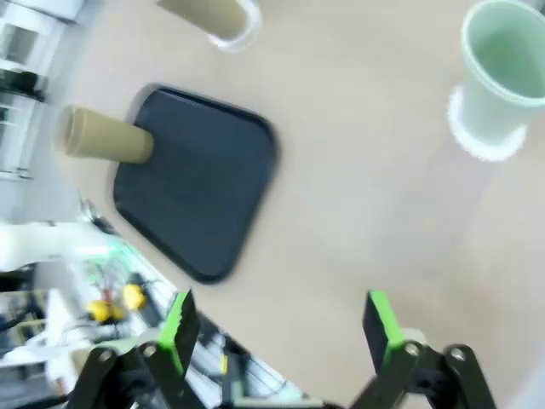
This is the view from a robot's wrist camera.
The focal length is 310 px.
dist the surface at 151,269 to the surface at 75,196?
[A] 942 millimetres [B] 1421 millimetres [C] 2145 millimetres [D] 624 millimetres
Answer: C
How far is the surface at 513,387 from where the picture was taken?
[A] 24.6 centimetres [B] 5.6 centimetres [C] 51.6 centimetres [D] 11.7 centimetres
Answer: A
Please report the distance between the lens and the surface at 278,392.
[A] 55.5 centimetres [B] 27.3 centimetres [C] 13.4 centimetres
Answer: A
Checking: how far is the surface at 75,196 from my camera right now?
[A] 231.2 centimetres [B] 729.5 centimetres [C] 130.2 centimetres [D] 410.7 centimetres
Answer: A
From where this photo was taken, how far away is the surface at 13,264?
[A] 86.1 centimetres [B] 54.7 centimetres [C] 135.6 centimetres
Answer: B
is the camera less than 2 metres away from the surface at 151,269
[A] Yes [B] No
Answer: A
